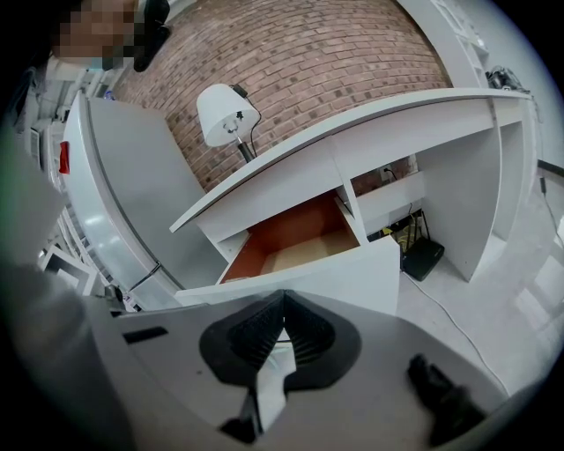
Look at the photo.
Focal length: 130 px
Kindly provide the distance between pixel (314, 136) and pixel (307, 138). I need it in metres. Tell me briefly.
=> In the real scene, pixel (314, 136) and pixel (307, 138) are separated by 0.008 metres, point to point.
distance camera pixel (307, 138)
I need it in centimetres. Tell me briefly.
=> Pixel (307, 138) appears at a camera distance of 12.8 centimetres.
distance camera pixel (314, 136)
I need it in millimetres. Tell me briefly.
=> The camera sees pixel (314, 136) at a depth of 126 millimetres.
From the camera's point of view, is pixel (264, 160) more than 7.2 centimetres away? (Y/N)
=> Y
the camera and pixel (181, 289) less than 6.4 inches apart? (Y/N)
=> N
